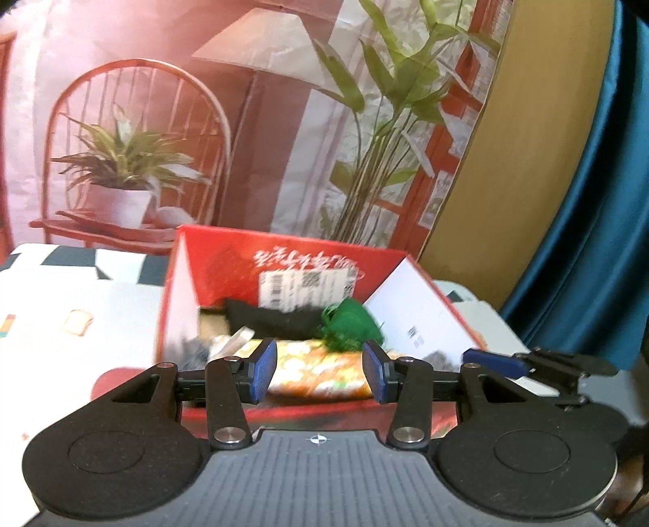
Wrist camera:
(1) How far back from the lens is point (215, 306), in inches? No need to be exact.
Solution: 15 in.
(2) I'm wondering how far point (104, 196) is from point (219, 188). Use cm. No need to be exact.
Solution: 25 cm.
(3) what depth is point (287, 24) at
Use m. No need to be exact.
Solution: 0.40 m.
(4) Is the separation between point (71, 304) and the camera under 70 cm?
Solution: Yes.
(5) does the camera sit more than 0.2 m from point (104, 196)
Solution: Yes.
